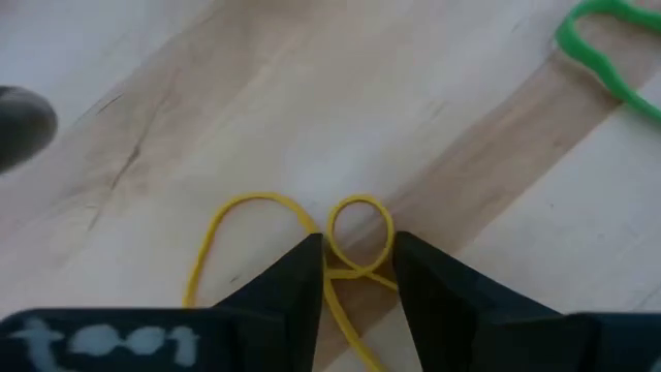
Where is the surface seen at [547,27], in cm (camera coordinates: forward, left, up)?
(10.6, -6.9, 5.2)

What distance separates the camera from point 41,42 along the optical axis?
0.128 m

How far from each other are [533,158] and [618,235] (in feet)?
0.104

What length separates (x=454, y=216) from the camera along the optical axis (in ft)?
0.336

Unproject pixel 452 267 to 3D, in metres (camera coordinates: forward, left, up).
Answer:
(0.079, -0.028, -0.018)

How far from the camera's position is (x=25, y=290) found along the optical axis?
0.383 feet

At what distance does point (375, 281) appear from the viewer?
103 millimetres

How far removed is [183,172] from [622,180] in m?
0.138

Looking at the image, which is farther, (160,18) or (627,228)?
(160,18)

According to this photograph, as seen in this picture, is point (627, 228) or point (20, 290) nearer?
point (627, 228)

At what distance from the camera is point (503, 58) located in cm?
10.6

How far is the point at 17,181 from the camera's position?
0.401 feet

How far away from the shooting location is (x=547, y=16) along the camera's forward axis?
0.106 metres

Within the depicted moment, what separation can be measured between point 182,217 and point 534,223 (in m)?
0.112

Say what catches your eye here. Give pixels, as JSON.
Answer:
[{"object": "small yellow band", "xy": [356, 221]}]

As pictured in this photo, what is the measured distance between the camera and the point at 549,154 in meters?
0.101
